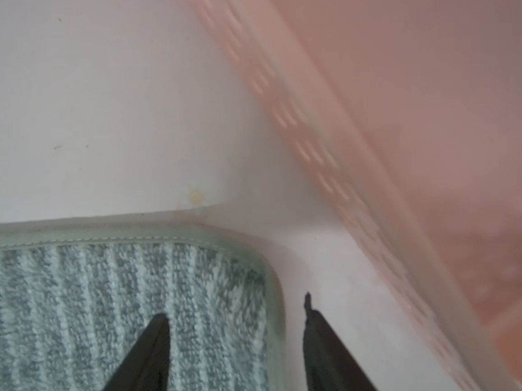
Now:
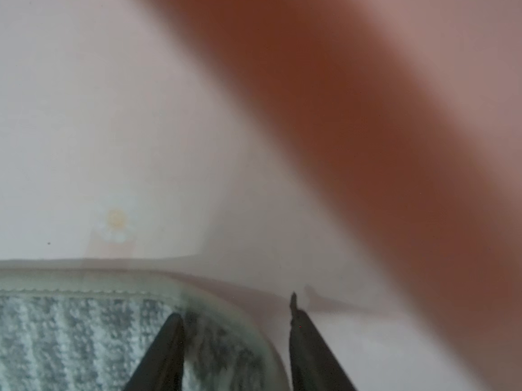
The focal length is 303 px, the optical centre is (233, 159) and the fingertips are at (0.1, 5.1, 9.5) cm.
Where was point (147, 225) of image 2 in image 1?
[218, 202]
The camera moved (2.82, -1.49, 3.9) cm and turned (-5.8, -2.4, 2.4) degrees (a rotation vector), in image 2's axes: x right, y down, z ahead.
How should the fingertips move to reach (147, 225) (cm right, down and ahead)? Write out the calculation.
In image 1: (218, 202)
Lens distortion: small
With the camera's turn undone = (218, 202) rotated by (5.8, 2.4, -2.4) degrees = (232, 171)
Disparity in x = 232 − 147 = 85 px
Pixels from centre = 232 − 233 = -1 px
Depth = (focal length × move right − pixels from centre × move ahead) / disparity = (303 × 2.82 − (-1) × 3.9) / 85 = (854.46 − (-3.9)) / 85 = 858.36 / 85 = 10.1 cm
Right of the camera = (x − centre x) × depth / focal length = (147 − 233) × 10.1 / 303 = -2.9 cm
Down from the camera = (y − centre y) × depth / focal length = (225 − 159) × 10.1 / 303 = 2.2 cm
From the fingertips = (right, down, depth) − fingertips = (-2.9, 2.2, 10.1) − (0.1, 5.1, 9.5) = (-3.0, -2.9, 0.6) cm
If I closed now, would that point be between the fingertips? no
